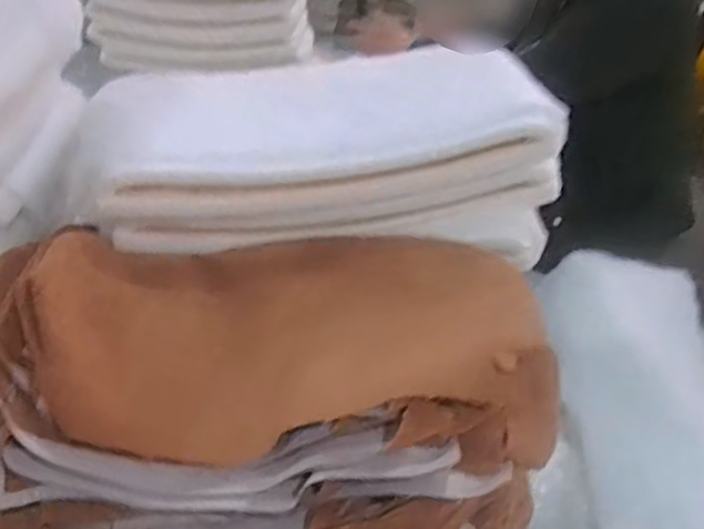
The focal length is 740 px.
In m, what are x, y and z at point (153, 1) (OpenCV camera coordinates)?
(-0.421, -0.555, 1.567)

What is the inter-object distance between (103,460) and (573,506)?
26.09 inches

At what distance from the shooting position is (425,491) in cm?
52.0

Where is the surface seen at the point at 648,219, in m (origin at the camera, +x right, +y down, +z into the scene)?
(0.570, -0.086, 1.479)

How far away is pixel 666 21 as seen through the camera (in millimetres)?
1335

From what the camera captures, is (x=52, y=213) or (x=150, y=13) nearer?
(x=52, y=213)

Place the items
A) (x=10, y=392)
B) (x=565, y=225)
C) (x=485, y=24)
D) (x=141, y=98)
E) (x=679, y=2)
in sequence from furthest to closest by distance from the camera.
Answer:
(x=485, y=24)
(x=565, y=225)
(x=679, y=2)
(x=141, y=98)
(x=10, y=392)

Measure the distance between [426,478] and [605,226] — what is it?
1.085m

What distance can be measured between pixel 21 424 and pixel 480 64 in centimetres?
58.9

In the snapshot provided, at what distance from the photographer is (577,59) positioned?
1419 millimetres

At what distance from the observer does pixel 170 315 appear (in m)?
0.635

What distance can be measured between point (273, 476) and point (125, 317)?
0.617ft

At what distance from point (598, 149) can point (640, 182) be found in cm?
10.2

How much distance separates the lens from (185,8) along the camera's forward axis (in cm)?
156.9

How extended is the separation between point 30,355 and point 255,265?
241 mm

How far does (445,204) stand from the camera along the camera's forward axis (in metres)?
0.766

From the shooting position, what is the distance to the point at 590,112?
4.705 ft

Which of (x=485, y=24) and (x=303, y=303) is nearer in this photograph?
(x=303, y=303)

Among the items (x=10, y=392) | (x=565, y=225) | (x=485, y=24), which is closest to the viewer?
(x=10, y=392)

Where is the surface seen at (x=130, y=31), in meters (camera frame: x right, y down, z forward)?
(-0.482, -0.504, 1.600)

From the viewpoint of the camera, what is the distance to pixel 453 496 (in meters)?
0.519

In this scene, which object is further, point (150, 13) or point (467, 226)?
point (150, 13)

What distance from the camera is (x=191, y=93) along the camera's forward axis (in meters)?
0.792
